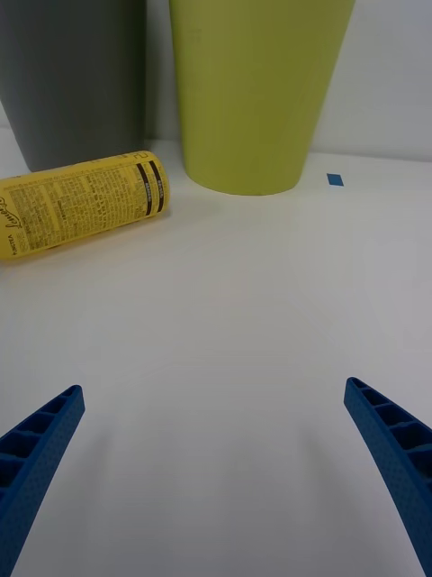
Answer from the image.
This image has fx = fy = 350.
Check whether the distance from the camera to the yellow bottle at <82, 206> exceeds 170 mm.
Yes
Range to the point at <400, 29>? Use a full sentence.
Seen from the camera, the point at <400, 29> lies at a depth of 450 mm.
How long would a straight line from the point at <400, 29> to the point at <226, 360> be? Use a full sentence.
Measured point to point, the point at <400, 29> and the point at <226, 360> are 494 mm apart.
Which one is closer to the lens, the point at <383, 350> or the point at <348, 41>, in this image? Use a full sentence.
In this photo, of the point at <383, 350> and the point at <348, 41>, the one closer to the camera is the point at <383, 350>.
